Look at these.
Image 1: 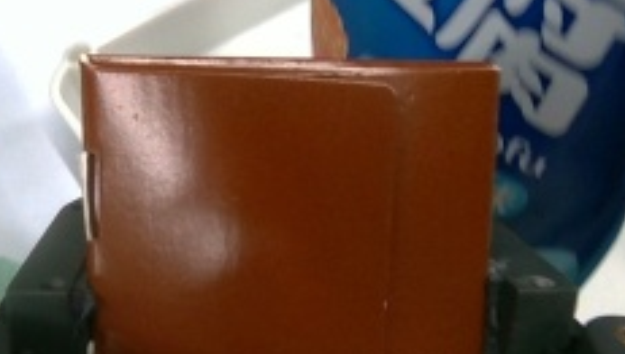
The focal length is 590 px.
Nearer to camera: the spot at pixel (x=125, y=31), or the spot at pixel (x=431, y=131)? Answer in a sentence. In this photo, of the spot at pixel (x=125, y=31) and the spot at pixel (x=431, y=131), the one closer to the camera is the spot at pixel (x=431, y=131).
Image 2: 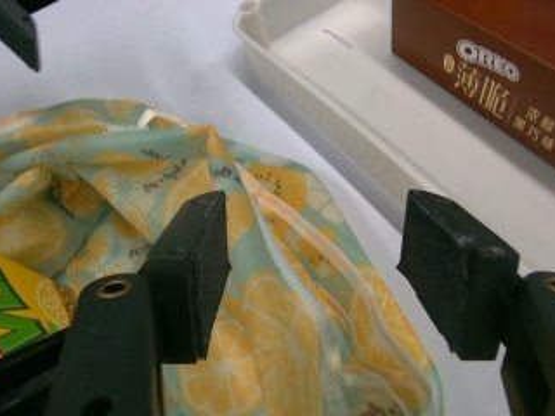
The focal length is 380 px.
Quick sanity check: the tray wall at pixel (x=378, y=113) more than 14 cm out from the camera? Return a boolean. True
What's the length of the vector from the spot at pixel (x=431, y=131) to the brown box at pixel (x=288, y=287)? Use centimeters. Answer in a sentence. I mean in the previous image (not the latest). The real-world distance between the spot at pixel (x=431, y=131) and the brown box at pixel (x=288, y=287) is approximately 2.7 cm.
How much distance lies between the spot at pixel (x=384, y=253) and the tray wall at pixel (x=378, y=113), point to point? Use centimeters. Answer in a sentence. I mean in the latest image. Going straight from the spot at pixel (x=384, y=253) to the tray wall at pixel (x=378, y=113) covers 10.1 cm.
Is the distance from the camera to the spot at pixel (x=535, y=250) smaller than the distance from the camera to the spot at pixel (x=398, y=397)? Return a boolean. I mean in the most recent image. False
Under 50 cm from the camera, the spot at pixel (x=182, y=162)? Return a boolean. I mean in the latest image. True
